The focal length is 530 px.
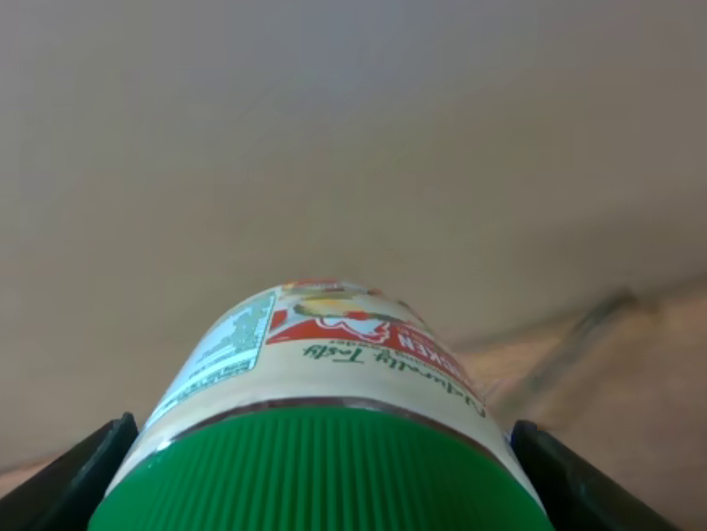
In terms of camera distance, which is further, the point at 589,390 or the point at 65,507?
the point at 589,390

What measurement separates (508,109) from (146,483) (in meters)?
0.166

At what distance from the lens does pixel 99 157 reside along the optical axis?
8.04 inches

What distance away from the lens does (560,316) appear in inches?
10.39

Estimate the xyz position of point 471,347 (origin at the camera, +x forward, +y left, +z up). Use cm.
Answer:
(28.4, -6.2, -4.3)

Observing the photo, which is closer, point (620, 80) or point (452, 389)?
point (452, 389)

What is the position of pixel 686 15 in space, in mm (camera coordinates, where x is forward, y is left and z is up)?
(161, -101, 76)

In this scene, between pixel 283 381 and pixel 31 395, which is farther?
pixel 31 395

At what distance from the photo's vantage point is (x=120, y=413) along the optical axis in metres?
0.347

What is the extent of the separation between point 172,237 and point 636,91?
19.0cm

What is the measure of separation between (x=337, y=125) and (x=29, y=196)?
0.457 ft

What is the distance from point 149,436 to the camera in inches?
2.90

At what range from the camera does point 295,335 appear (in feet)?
0.277

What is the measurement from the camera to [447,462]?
0.066 meters

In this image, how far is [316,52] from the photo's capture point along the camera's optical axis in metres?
0.172

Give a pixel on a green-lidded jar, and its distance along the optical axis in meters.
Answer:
[330,389], 0.071 meters

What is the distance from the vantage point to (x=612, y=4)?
159 millimetres

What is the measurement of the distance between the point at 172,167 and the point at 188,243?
42 mm
